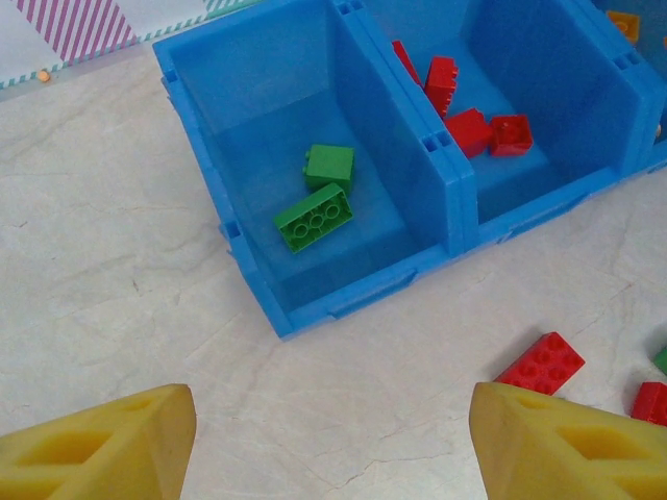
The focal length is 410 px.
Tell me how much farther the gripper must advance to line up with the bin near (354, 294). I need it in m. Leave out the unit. 0.189
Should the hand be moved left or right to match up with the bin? right
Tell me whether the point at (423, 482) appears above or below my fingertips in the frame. below
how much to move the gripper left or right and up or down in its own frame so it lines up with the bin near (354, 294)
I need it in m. 0.020 right / 0.088 down
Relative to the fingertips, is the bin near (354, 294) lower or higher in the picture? higher
